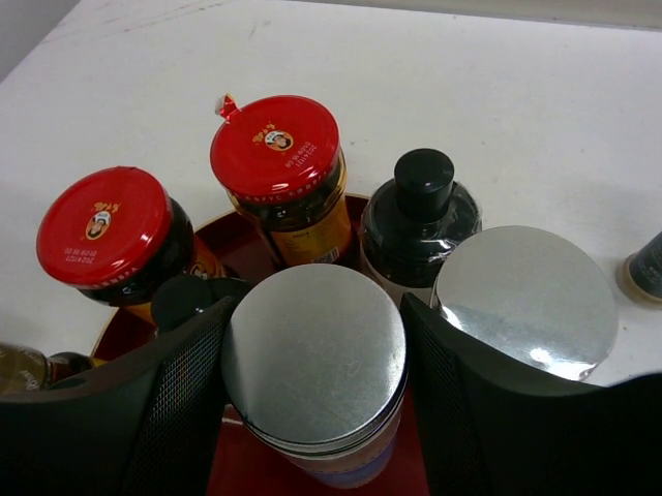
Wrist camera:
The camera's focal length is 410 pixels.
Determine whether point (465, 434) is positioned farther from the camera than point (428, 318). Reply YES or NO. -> NO
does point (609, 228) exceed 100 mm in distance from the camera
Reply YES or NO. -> YES
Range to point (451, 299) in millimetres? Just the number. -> 135
